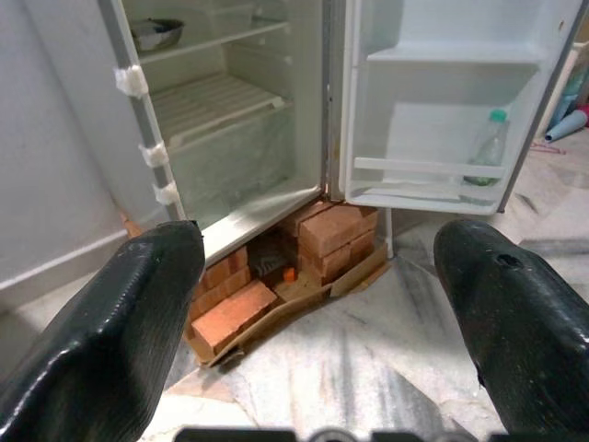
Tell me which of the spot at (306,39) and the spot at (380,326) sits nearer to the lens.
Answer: The spot at (306,39).
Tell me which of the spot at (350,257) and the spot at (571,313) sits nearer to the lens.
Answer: The spot at (571,313).
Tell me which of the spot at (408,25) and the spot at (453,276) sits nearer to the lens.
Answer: The spot at (453,276).
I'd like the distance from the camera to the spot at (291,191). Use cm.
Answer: 103.7 cm.
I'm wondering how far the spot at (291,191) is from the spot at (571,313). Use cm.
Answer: 98.3 cm.
